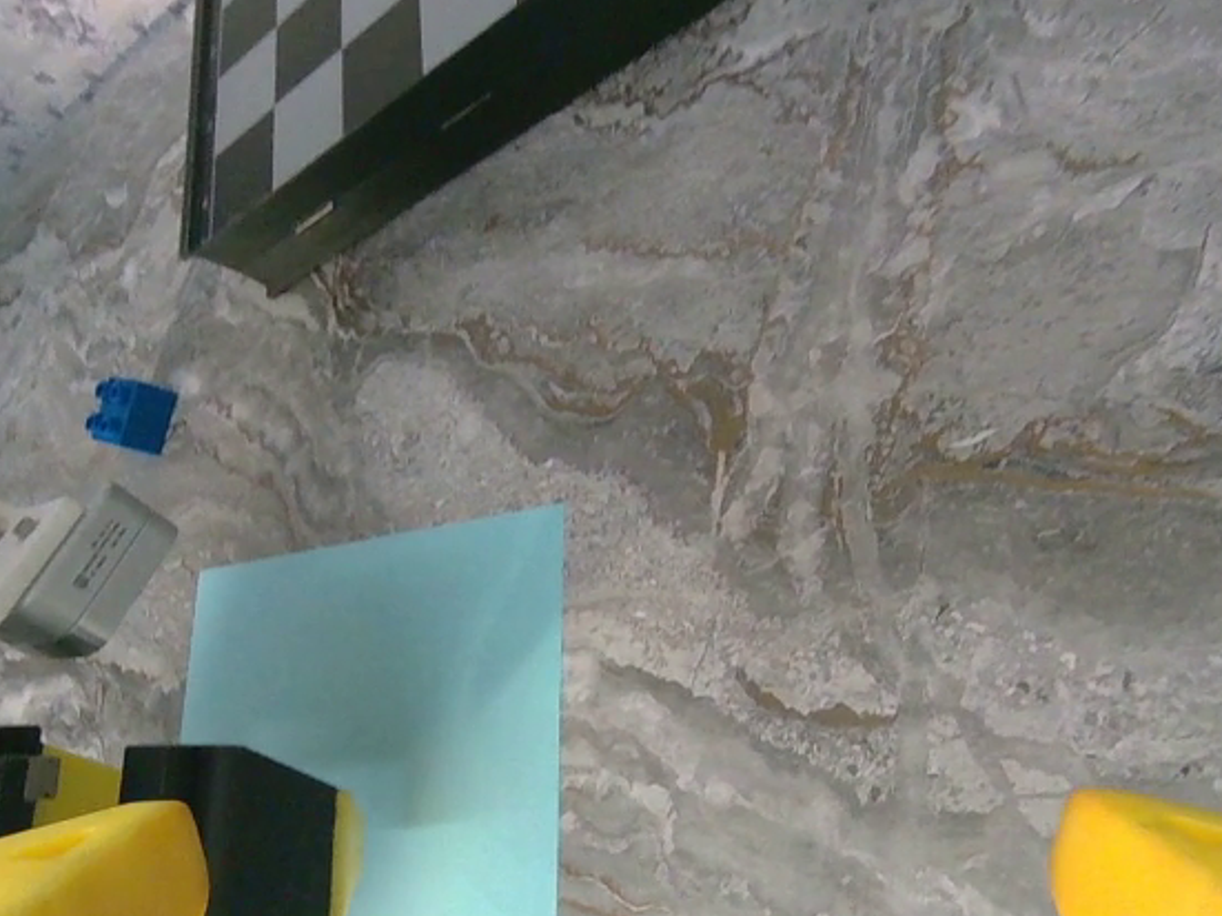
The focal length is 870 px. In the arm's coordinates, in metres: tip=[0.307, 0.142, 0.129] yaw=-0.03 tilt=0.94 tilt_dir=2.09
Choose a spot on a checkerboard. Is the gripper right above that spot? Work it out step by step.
Checkerboard: pixel (398, 92)
Spot straight below the gripper: (945, 811)
Offset right in the picture ≈ -0.128 m
Offset up in the picture ≈ 0.223 m
Picture right, in the arm's axes = (cos(yaw), sin(yaw)) = (cos(-0.03), sin(-0.03)) = (1.000, -0.030)
Picture up, in the arm's axes = (-sin(yaw), cos(yaw)) = (0.030, 1.000)
Move = offset right * picture right + offset up * picture up = -0.128 * (1.000, -0.030) + 0.223 * (0.030, 1.000) = (-0.121, 0.227) m
Goal = tip + move = (0.307, 0.142) + (-0.121, 0.227) = (0.186, 0.369) m
Length of the move = sqrt((-0.121)^2 + 0.227^2) = 0.257 m
Lined up (within 0.02 m)? 0.257 >= 0.02, so no
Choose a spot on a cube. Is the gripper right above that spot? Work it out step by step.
Cube: pixel (131, 413)
Spot straight below the gripper: (945, 811)
Offset right in the picture ≈ -0.333 m
Offset up in the picture ≈ 0.175 m
Picture right, in the arm's axes = (cos(yaw), sin(yaw)) = (cos(-0.03), sin(-0.03)) = (1.000, -0.030)
Picture up, in the arm's axes = (-sin(yaw), cos(yaw)) = (0.030, 1.000)
Move = offset right * picture right + offset up * picture up = -0.333 * (1.000, -0.030) + 0.175 * (0.030, 1.000) = (-0.328, 0.185) m
Goal = tip + move = (0.307, 0.142) + (-0.328, 0.185) = (-0.021, 0.327) m
Length of the move = sqrt((-0.328)^2 + 0.185^2) = 0.377 m
Lined up (within 0.02 m)? 0.377 >= 0.02, so no
